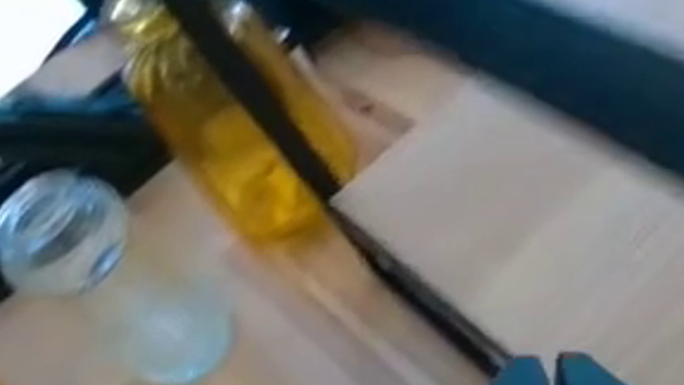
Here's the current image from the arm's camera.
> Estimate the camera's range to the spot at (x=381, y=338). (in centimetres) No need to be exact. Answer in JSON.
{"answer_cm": 28}
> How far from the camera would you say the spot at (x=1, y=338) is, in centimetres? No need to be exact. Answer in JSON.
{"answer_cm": 38}
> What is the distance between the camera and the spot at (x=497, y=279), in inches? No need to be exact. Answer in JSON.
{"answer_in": 9}
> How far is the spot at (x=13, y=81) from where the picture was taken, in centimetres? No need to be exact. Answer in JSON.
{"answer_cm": 56}
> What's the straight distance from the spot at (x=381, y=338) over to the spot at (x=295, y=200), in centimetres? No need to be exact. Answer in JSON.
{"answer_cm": 8}
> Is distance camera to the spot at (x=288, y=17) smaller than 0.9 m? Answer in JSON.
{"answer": true}
